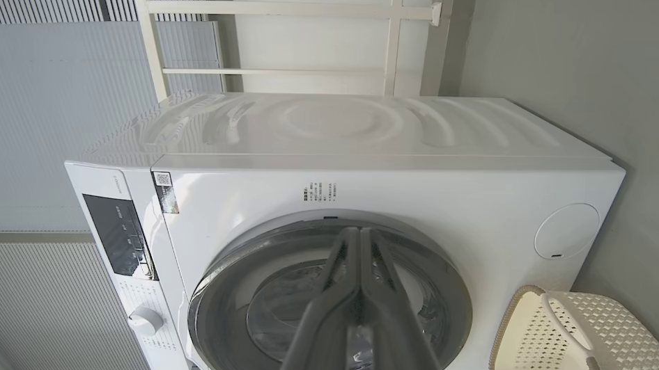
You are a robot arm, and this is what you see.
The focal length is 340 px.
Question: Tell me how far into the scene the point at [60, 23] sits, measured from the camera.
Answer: Approximately 114 cm.

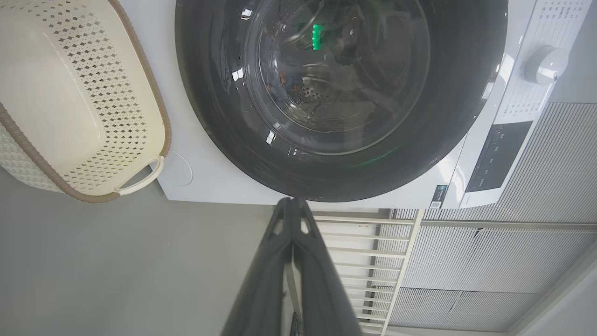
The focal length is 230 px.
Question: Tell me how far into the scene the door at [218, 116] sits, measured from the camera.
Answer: Approximately 38 cm.

